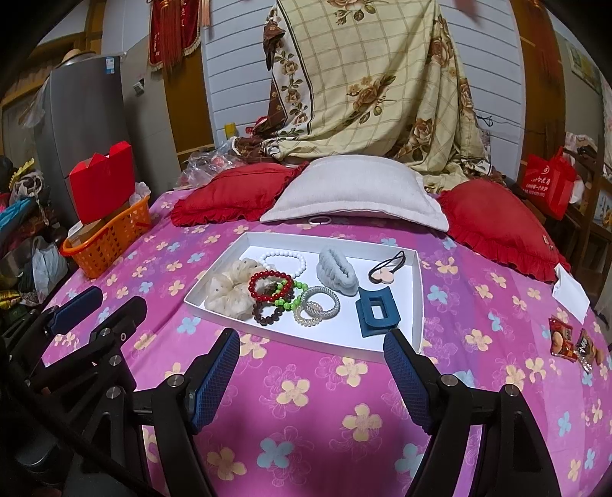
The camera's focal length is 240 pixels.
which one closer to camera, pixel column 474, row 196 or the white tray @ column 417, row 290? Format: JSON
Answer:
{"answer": "white tray @ column 417, row 290"}
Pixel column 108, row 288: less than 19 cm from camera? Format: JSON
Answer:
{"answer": false}
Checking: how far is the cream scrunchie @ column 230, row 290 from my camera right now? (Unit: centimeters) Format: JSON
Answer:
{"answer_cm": 34}
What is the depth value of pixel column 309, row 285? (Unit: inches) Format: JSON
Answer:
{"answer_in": 15}
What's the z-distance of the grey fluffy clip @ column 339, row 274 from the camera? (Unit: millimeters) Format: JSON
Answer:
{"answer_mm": 328}
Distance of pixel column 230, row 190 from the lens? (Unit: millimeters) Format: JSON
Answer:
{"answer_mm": 601}
